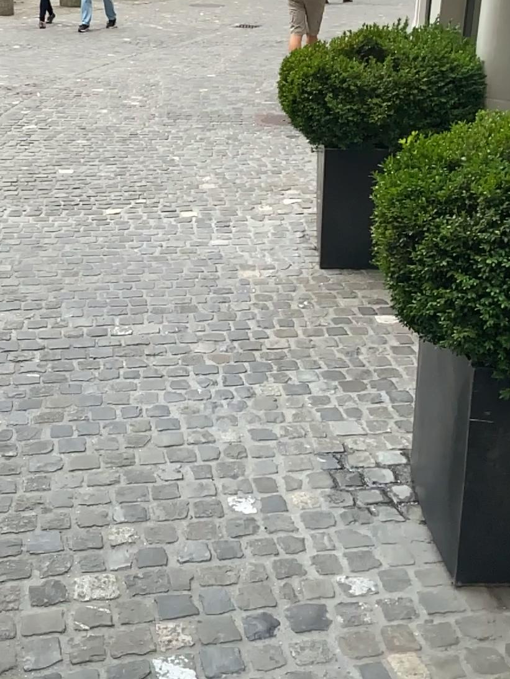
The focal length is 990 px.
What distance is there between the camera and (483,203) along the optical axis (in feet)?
7.16

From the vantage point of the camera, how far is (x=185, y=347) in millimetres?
3879

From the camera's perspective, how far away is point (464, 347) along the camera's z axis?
2.28m

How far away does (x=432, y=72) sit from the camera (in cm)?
439

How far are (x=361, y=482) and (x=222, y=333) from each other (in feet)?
3.97

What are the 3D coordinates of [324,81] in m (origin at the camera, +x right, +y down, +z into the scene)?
(0.32, -1.19, 4.50)

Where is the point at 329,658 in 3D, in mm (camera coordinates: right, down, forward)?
(163, 705, 2271)

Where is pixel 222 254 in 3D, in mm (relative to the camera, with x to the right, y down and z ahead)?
(-163, -429, 4953)

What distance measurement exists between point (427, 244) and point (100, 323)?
2093mm

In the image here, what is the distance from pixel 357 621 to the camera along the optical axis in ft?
7.84

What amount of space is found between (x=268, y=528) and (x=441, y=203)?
1032 mm

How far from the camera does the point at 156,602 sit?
7.99 feet

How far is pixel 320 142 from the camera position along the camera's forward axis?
182 inches

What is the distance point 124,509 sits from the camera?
2.81m

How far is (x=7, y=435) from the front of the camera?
3.19 meters
